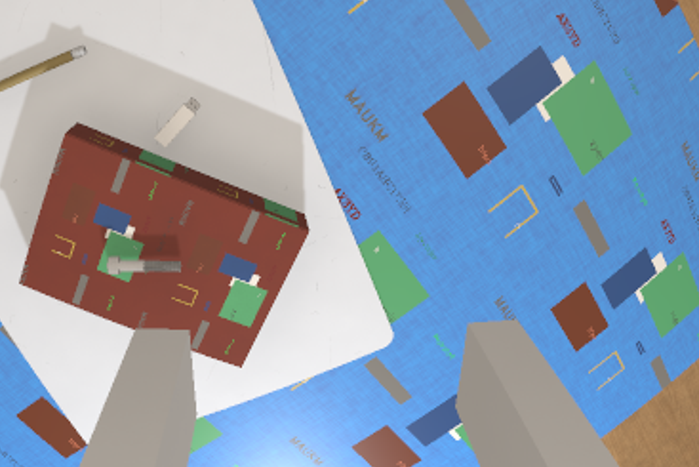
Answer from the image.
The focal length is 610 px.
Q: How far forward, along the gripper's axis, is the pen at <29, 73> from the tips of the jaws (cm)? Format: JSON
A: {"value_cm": 28.5}
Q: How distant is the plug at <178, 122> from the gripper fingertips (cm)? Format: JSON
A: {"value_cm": 30.4}
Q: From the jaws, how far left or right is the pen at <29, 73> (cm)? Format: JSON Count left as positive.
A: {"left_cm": 18.2}
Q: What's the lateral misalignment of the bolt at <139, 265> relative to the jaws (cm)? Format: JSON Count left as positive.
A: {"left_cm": 10.3}
